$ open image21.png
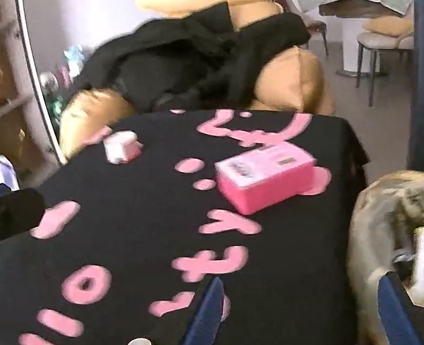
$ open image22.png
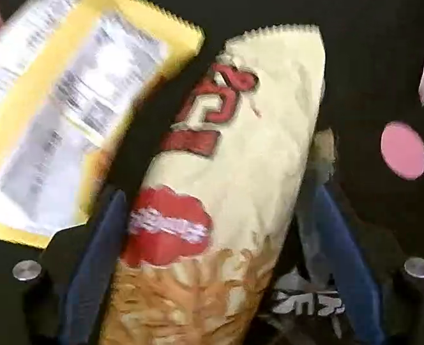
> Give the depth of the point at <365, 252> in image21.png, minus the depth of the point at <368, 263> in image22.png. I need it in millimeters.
224 millimetres.
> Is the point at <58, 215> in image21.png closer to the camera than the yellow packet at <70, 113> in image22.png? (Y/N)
N.
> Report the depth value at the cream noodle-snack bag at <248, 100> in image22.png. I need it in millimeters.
129 millimetres.
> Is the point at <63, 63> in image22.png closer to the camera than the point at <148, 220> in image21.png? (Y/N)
Y.
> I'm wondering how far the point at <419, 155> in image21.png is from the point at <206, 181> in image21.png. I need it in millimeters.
378 millimetres.
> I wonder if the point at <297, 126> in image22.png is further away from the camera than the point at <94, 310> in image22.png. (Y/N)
Y.
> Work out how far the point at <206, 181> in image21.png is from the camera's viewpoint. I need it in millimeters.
503 millimetres.
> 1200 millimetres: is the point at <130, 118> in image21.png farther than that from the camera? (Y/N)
N.
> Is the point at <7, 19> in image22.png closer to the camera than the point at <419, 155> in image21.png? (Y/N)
Y.
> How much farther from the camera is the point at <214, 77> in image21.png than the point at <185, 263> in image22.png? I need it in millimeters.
743 millimetres.
